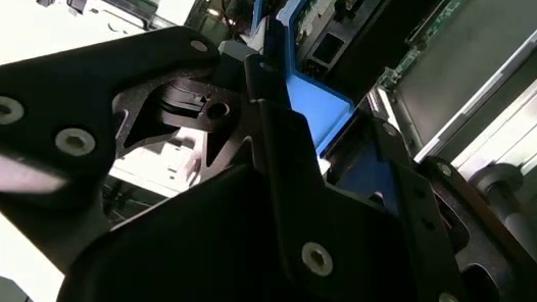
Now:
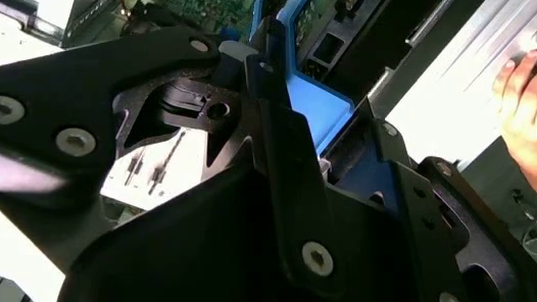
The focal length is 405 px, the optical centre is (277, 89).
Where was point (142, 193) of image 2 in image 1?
hidden
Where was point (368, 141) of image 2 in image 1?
on the gripper
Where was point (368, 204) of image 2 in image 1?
on the gripper
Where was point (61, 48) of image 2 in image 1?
hidden
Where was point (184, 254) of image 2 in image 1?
on the gripper
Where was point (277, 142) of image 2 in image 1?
on the gripper
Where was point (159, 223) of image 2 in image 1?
on the gripper
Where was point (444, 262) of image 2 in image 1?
on the gripper
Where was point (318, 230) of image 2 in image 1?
on the gripper
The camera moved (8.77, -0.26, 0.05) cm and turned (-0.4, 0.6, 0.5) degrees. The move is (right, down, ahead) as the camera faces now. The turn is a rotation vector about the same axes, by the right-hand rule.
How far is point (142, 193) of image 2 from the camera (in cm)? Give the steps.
Match in image 1: hidden, so can't triangulate
Estimated depth ≈ 62.8 cm
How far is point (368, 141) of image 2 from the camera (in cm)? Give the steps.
Match in image 1: it moves with the camera, so can't triangulate
Estimated depth ≈ 12.6 cm
